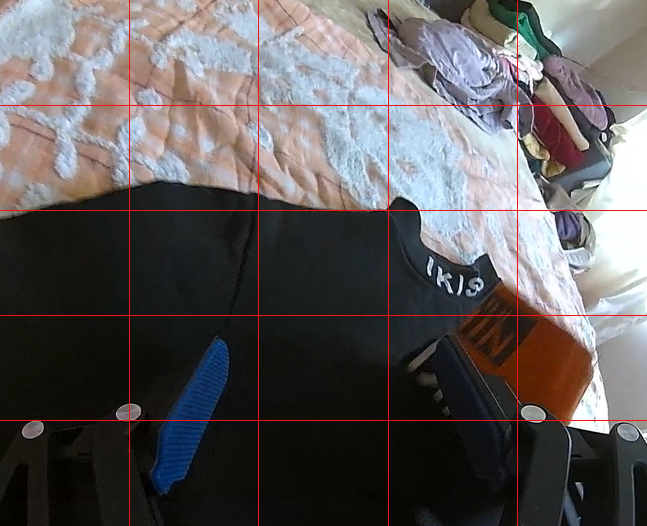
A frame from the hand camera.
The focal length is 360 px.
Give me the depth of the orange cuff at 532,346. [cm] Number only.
15.1
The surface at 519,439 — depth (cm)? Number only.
6.4
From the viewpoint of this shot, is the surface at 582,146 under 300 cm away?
yes
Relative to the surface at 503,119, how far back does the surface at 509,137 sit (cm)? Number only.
12.9
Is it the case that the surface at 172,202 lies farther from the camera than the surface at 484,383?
yes
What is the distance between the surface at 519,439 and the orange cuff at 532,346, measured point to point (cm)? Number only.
10.5
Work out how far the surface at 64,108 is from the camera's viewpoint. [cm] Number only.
13.9
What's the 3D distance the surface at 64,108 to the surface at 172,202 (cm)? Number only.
9.2
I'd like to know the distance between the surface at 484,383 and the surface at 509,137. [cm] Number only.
96.8
